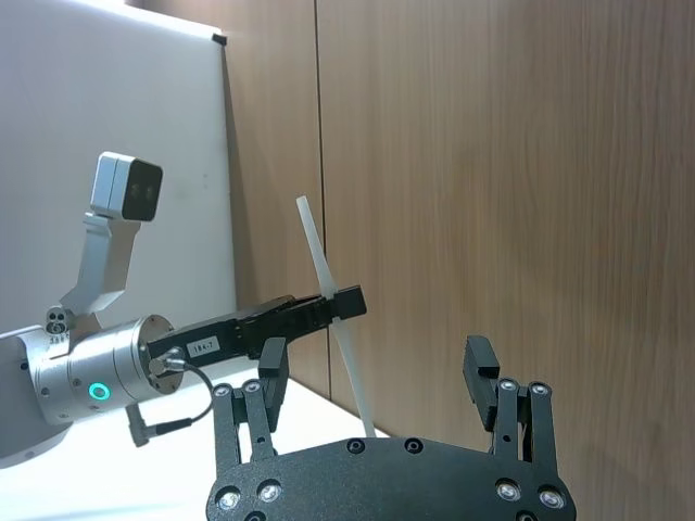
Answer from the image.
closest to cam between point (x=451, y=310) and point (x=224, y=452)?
Point (x=224, y=452)

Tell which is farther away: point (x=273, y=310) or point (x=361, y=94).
Point (x=361, y=94)

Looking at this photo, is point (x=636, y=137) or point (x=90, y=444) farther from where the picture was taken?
Point (x=90, y=444)

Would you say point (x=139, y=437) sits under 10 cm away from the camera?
Nope

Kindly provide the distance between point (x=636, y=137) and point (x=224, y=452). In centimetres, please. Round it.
31 cm

